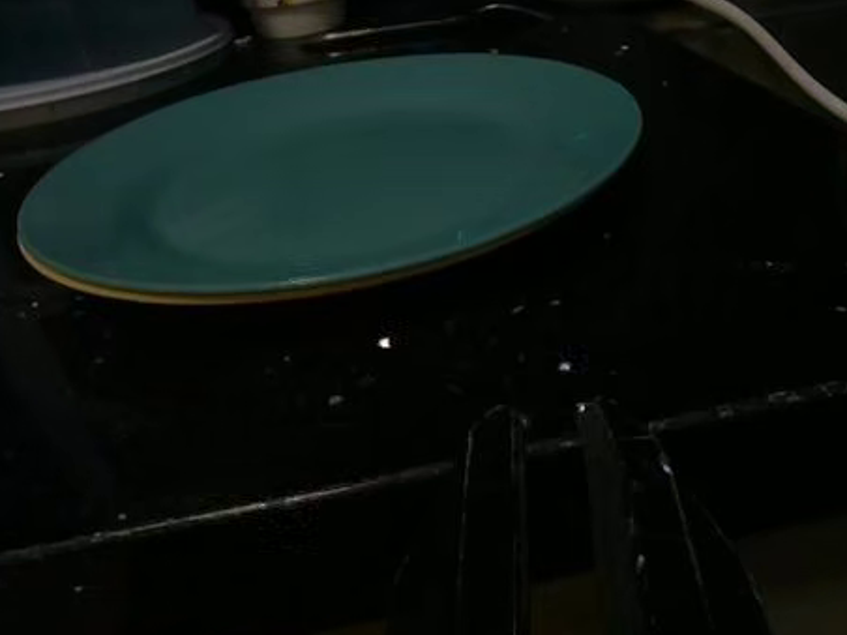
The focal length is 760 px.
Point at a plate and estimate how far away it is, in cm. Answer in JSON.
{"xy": [340, 173], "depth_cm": 30.3}
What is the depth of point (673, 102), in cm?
34.9
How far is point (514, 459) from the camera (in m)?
0.10
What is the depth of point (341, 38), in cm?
52.7
